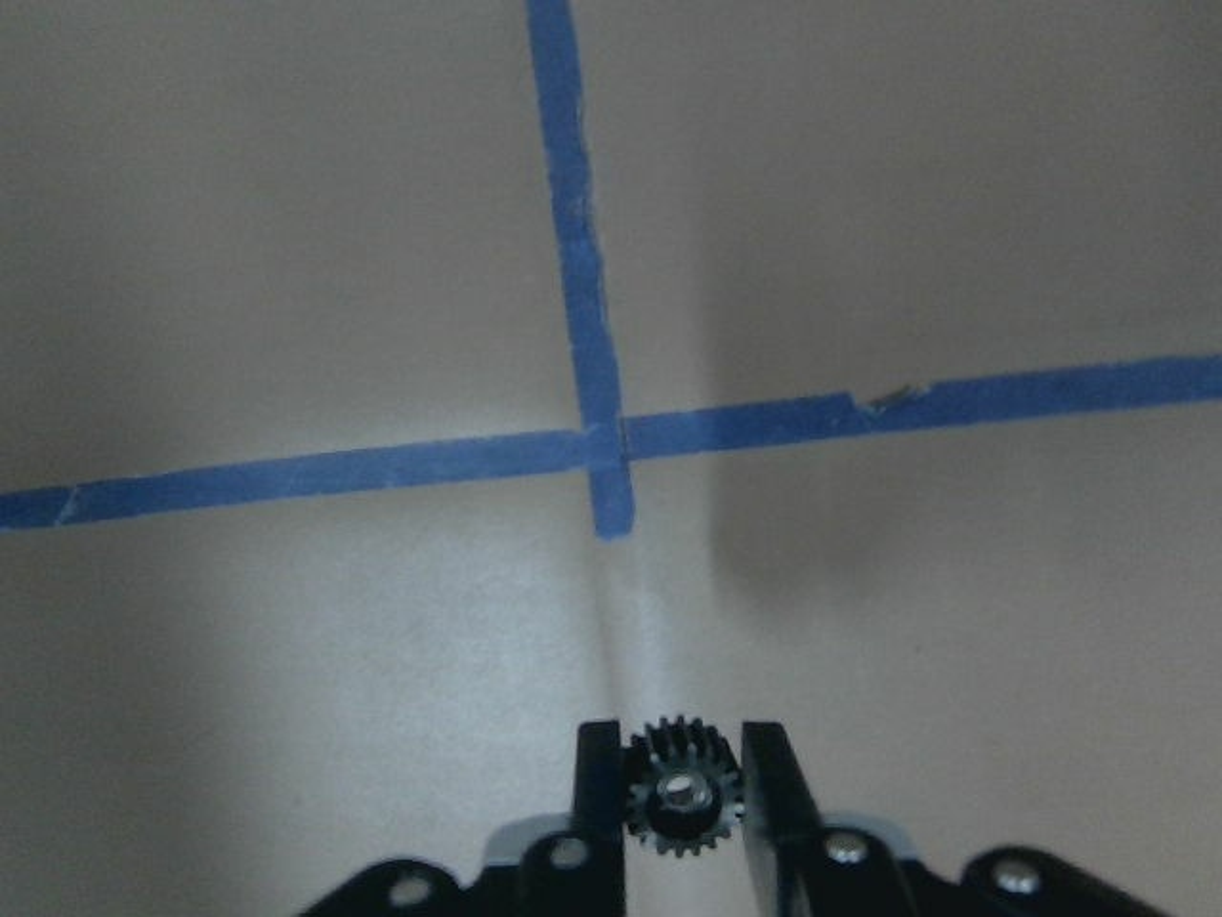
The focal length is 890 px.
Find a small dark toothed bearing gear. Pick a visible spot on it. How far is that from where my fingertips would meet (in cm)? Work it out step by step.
Where the fingertips would meet: pixel (680, 778), depth ≈ 16.0 cm
Small dark toothed bearing gear: pixel (680, 768), depth ≈ 15.2 cm
Forward = object depth - fingertip depth = 15.2 - 16.0 = -0.8 cm
Right of the fingertips ≈ -0.1 cm
Down from the fingertips ≈ -0.5 cm
Distance = sqrt(forward^2 + right^2 + down^2) = sqrt((-0.8)^2 + (-0.1)^2 + (-0.5)^2) = 0.9 cm
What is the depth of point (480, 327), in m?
0.202
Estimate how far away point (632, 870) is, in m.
0.218
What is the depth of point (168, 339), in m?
0.214
